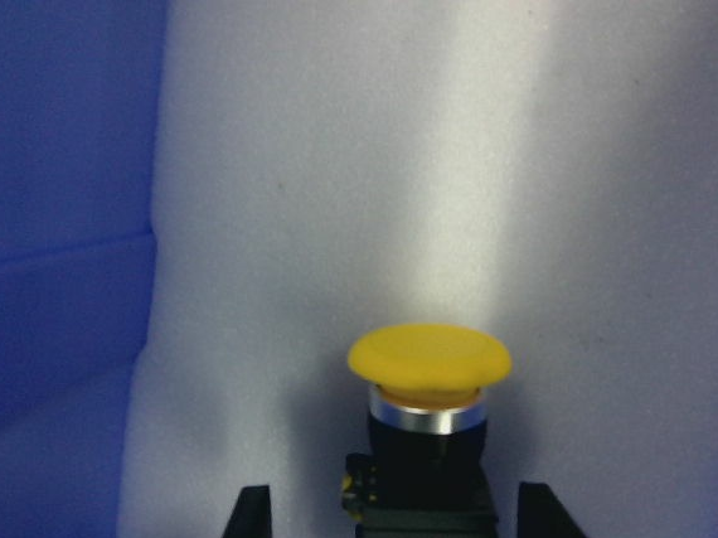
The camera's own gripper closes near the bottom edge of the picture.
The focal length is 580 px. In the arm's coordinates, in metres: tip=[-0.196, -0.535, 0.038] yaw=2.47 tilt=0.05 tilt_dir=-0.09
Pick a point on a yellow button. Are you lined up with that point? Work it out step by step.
Yellow button: at (428, 360)
Going straight down, the gripper lands at: (394, 517)
Error right in the image ≈ 0.011 m
Error up in the image ≈ 0.043 m
Image right, in the arm's axes = (cos(yaw), sin(yaw)) = (cos(2.47), sin(2.47)) = (-0.783, 0.622)
Image up, in the arm's axes = (-sin(yaw), cos(yaw)) = (-0.622, -0.783)
Move = error right × image right + error up × image up = 0.011 × (-0.783, 0.622) + 0.043 × (-0.622, -0.783) = (-0.035, -0.027) m
Target = tip + move = (-0.196, -0.535) + (-0.035, -0.027) = (-0.231, -0.562) m
Length of the move = √((-0.035)² + (-0.027)²) = 0.044 m
Lined up (within 0.02 m)? 0.044 ≥ 0.02, so no
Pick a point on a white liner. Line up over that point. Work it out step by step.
White liner: at (323, 189)
Going straight down, the gripper lands at: (394, 517)
Error right in the image ≈ -0.018 m
Error up in the image ≈ 0.090 m
Image right, in the arm's axes = (cos(yaw), sin(yaw)) = (cos(2.47), sin(2.47)) = (-0.783, 0.622)
Image up, in the arm's axes = (-sin(yaw), cos(yaw)) = (-0.622, -0.783)
Move = error right × image right + error up × image up = -0.018 × (-0.783, 0.622) + 0.090 × (-0.622, -0.783) = (-0.042, -0.082) m
Target = tip + move = (-0.196, -0.535) + (-0.042, -0.082) = (-0.238, -0.617) m
Length of the move = √((-0.042)² + (-0.082)²) = 0.092 m
Already lined up (within 0.02 m)? 0.092 ≥ 0.02, so no
